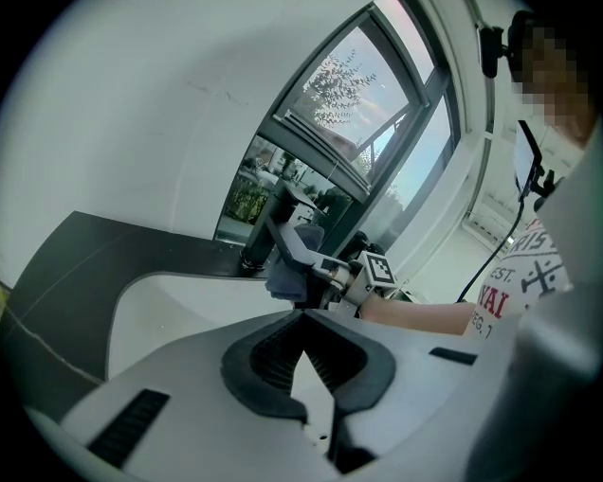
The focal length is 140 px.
I'd like the distance from the camera to the faucet at (274, 225).
A. 22.3 cm
B. 40.5 cm
C. 73.6 cm
A. 22.3 cm
Estimate the distance that separates the faucet at (274, 225) and point (308, 237).
A. 6.4 cm
B. 4.4 cm
C. 3.0 cm
A. 6.4 cm
Which is farther away in this picture, point (201, 244) or point (384, 283)?
A. point (201, 244)
B. point (384, 283)
A. point (201, 244)
Farther one, point (308, 237) or point (356, 255)?
A. point (308, 237)
B. point (356, 255)
B. point (356, 255)
Depth reading at point (193, 151)?
A. 19.3 cm
B. 12.2 cm
A. 19.3 cm
Could you estimate how far point (253, 260) is from the camera?
A. 28.7 cm
B. 58.3 cm
C. 14.2 cm
A. 28.7 cm
